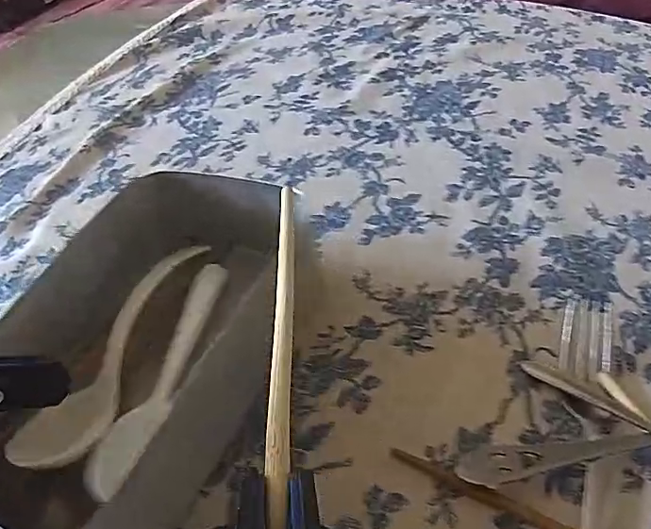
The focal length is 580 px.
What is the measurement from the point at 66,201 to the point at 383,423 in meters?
0.318

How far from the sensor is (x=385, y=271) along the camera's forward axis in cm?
32.0

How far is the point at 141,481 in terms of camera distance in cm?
19.3

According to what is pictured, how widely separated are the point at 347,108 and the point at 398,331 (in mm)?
235

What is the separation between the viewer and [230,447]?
249 millimetres

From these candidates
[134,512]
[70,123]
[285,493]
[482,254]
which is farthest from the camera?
[70,123]

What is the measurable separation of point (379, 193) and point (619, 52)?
346 mm

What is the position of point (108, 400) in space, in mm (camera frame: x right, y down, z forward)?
(-105, 64, 261)

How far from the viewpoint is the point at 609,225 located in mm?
327

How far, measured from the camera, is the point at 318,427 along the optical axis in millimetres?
253

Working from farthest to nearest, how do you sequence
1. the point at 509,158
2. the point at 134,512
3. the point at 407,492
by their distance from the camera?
1. the point at 509,158
2. the point at 407,492
3. the point at 134,512

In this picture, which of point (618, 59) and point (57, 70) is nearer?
point (618, 59)

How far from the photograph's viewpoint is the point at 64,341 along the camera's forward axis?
0.968 feet

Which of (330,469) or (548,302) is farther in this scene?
(548,302)

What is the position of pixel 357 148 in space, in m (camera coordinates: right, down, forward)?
(0.023, -0.084, 0.417)

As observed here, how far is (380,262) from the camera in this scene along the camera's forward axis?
32.6 cm

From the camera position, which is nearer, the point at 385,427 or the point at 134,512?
the point at 134,512

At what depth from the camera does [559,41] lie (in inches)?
20.96

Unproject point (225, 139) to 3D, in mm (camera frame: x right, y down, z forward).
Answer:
(-78, -102, 456)

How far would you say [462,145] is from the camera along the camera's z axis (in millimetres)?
398

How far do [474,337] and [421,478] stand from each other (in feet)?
0.263

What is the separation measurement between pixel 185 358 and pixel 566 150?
0.290 m

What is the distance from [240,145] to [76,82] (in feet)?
1.044
